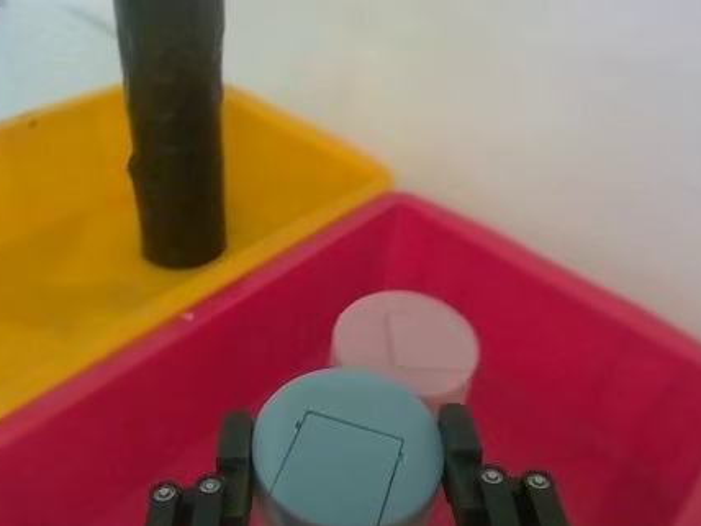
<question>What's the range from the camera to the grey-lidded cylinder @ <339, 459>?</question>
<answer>~0.155 m</answer>
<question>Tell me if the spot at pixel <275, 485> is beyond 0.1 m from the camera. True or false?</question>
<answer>true</answer>
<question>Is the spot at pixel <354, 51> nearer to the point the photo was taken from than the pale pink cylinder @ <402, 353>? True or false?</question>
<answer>false</answer>
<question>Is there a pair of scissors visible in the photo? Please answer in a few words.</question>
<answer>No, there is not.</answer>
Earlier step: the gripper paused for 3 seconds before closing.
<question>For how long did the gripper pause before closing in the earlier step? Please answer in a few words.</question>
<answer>3 seconds</answer>
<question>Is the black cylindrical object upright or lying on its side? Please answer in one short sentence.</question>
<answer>The black cylindrical object is upright.</answer>
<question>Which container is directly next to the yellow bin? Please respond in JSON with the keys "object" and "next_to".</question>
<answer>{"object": "red bin", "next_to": "yellow bin"}</answer>
